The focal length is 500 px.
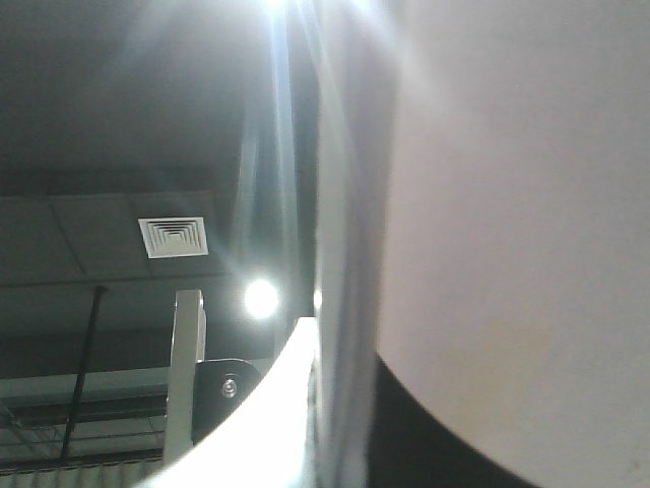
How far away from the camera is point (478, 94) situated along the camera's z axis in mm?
148

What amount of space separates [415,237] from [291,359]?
58 millimetres

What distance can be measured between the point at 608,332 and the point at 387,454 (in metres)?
0.09

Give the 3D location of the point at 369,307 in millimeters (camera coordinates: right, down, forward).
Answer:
(12, 20, 129)

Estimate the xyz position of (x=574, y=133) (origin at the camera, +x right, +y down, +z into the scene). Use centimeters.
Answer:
(5.9, -2.3, 12.0)

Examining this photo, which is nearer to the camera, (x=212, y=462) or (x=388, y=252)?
(x=212, y=462)

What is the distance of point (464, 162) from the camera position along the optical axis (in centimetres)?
13.9

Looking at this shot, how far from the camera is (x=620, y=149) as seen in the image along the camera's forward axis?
4.59 inches

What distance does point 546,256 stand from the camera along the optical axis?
4.73 inches

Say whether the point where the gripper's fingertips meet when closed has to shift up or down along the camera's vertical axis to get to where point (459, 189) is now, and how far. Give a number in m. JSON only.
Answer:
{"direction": "up", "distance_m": 0.042}

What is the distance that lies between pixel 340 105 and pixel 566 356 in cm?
11.0

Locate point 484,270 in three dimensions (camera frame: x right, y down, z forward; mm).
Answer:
(48, 12, 149)

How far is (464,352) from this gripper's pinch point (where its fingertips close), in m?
0.04

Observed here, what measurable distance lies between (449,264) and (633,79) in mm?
63

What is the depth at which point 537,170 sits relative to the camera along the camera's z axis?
0.12 m

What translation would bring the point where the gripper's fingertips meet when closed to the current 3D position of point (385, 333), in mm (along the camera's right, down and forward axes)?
(17, -1, 18)

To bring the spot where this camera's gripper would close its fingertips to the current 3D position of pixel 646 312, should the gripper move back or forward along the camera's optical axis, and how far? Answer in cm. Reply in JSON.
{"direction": "forward", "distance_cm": 3.0}

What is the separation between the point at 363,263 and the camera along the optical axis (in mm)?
117

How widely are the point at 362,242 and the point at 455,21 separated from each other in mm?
69

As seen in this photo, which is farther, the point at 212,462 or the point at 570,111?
the point at 570,111

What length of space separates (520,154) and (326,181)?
0.07 meters

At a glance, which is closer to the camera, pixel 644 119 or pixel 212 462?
pixel 212 462

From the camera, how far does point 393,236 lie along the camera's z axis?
5.38 inches

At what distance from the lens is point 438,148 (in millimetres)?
133

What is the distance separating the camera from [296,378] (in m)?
0.09
